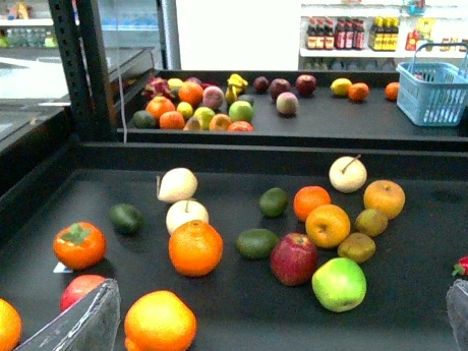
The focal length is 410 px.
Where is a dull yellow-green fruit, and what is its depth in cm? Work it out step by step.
Position in the image: (357, 247)
Opposite edges: (343, 242), (374, 253)
Apparent size = sqrt((374 - 343)^2 + (253 - 242)^2) = 33 px
True size ≈ 5.9 cm
Distance = focal length * true size / apparent size = 410 * 5.9 / 33 = 73.3 cm
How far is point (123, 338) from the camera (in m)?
0.609
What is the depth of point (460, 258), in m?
0.772
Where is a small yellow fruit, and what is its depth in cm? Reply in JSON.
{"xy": [341, 85], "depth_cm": 173.9}
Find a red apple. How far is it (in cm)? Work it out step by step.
Position in the image: (294, 259)
Opposite edges: (277, 278), (313, 242)
Apparent size = sqrt((313 - 277)^2 + (278 - 242)^2) = 51 px
True size ≈ 8.7 cm
Distance = focal length * true size / apparent size = 410 * 8.7 / 51 = 69.9 cm
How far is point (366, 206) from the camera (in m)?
0.896
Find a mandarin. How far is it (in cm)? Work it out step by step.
Position in the image: (310, 202)
Opposite edges: (294, 211), (325, 189)
Apparent size = sqrt((325 - 294)^2 + (211 - 189)^2) = 38 px
True size ≈ 8.1 cm
Distance = focal length * true size / apparent size = 410 * 8.1 / 38 = 87.4 cm
